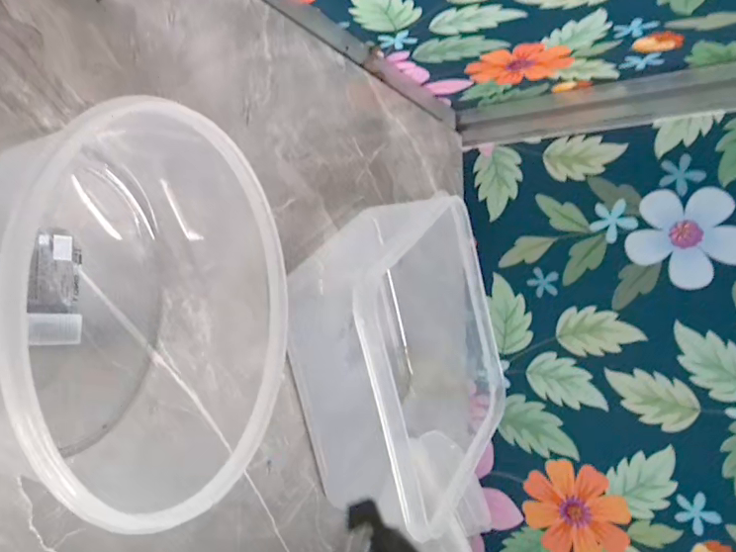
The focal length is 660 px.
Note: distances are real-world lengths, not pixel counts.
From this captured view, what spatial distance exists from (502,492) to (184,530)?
0.51 m

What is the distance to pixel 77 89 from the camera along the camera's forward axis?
30.4 centimetres

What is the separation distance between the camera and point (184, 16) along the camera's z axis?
38.0cm

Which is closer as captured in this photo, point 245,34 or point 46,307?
point 46,307

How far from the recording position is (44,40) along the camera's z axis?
0.29 m

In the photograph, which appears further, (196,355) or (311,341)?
(311,341)

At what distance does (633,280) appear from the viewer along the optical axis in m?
0.78

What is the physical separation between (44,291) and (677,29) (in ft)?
1.90

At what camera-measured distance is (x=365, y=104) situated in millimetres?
586

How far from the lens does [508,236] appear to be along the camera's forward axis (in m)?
0.83

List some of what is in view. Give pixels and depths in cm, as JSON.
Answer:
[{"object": "round tub", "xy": [110, 309], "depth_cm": 32.4}]

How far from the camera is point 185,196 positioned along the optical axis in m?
0.38

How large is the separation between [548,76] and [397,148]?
0.19 m

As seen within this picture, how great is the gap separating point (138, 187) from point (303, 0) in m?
0.23

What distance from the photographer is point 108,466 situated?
0.32 meters

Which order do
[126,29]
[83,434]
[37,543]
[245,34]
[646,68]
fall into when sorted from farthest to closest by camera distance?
[646,68]
[245,34]
[126,29]
[83,434]
[37,543]

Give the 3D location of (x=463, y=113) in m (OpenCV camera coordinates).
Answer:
(0.097, -0.174, 0.821)

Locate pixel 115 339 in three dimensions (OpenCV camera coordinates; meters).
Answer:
(-0.127, 0.033, 0.327)
